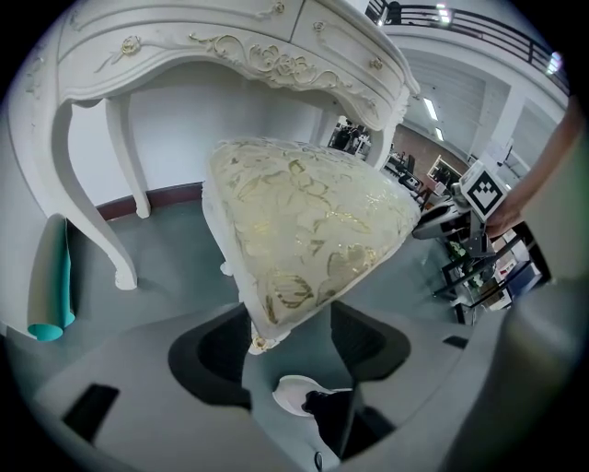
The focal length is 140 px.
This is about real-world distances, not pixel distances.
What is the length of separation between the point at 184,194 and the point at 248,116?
49.6 cm

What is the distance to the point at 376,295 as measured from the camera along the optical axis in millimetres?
570

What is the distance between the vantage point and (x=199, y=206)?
635mm

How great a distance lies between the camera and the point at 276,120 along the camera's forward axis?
56.2 centimetres

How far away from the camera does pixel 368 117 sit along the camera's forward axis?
29.0 centimetres

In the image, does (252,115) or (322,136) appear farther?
(322,136)

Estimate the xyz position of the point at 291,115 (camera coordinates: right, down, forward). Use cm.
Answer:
(-1.0, -60.2, 57.0)

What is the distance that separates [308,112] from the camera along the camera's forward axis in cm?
58.7

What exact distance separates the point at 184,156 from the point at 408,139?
696.4 cm

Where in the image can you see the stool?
[304, 222]

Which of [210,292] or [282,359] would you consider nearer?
[282,359]

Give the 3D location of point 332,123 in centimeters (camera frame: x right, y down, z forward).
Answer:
(20.5, -58.0, 59.3)

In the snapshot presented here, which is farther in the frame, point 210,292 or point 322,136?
point 322,136

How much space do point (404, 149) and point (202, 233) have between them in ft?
22.979

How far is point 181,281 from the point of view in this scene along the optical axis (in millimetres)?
391

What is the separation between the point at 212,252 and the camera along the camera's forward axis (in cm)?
49.8

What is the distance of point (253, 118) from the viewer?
51.0 cm

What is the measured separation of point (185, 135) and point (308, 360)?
0.936m
